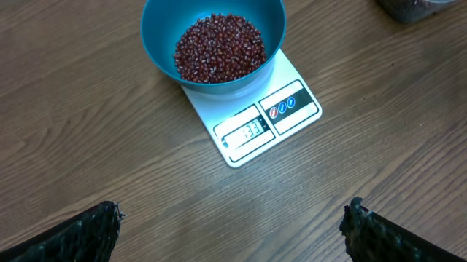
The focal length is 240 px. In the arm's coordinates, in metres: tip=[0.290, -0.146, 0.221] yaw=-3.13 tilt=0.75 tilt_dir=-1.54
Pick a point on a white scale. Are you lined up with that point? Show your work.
White scale: at (252, 116)
Going straight down, the gripper lands at: (237, 207)
Error right in the picture ~ 0.020 m
Error up in the picture ~ 0.119 m
Picture right, in the arm's axes = (cos(yaw), sin(yaw)) = (cos(-3.13), sin(-3.13)) = (-1.000, -0.012)
Picture up, in the arm's axes = (-sin(yaw), cos(yaw)) = (0.012, -1.000)
Move = error right * picture right + error up * picture up = 0.020 * (-1.000, -0.012) + 0.119 * (0.012, -1.000) = (-0.019, -0.119) m
Target = tip + move = (0.290, -0.146) + (-0.019, -0.119) = (0.271, -0.265) m
Length of the move = sqrt((-0.019)**2 + (-0.119)**2) = 0.121 m
Lined up (within 0.02 m)? 0.121 >= 0.02, so no
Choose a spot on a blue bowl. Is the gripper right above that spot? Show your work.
Blue bowl: at (169, 14)
Going straight down, the gripper lands at: (237, 207)
Error right in the picture ~ -0.088 m
Error up in the picture ~ 0.241 m
Picture right, in the arm's axes = (cos(yaw), sin(yaw)) = (cos(-3.13), sin(-3.13)) = (-1.000, -0.012)
Picture up, in the arm's axes = (-sin(yaw), cos(yaw)) = (0.012, -1.000)
Move = error right * picture right + error up * picture up = -0.088 * (-1.000, -0.012) + 0.241 * (0.012, -1.000) = (0.091, -0.240) m
Target = tip + move = (0.290, -0.146) + (0.091, -0.240) = (0.381, -0.386) m
Length of the move = sqrt(0.091**2 + (-0.240)**2) = 0.257 m
Lined up (within 0.02 m)? 0.257 >= 0.02, so no
